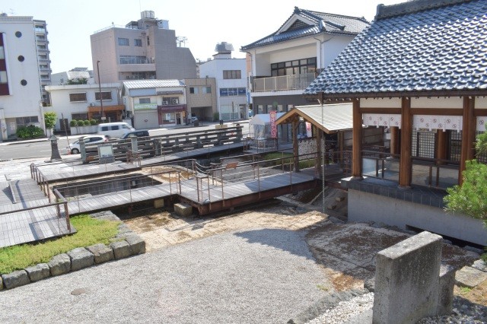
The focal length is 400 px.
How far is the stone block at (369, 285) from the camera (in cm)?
763.3
